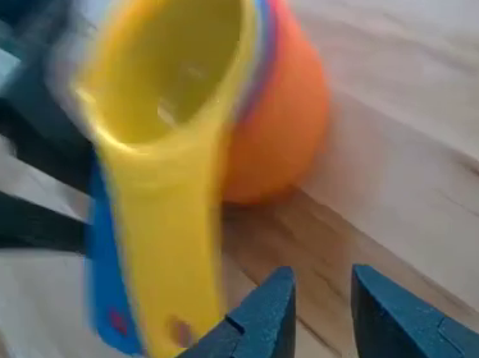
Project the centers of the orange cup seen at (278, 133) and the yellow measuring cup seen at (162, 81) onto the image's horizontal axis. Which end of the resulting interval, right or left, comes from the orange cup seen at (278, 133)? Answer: Right.
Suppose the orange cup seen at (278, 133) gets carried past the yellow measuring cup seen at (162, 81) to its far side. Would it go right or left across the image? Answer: Left.
